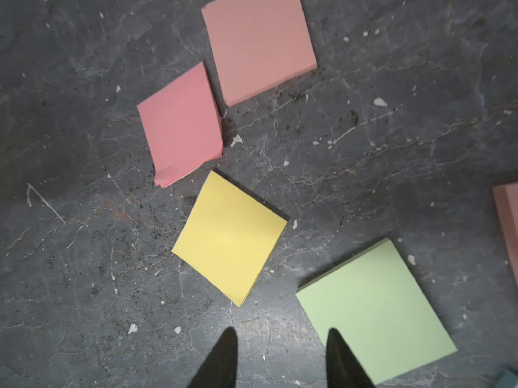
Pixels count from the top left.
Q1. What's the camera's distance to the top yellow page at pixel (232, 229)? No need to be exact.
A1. About 19 cm.

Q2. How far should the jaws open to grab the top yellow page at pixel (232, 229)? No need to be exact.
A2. About 8 cm.

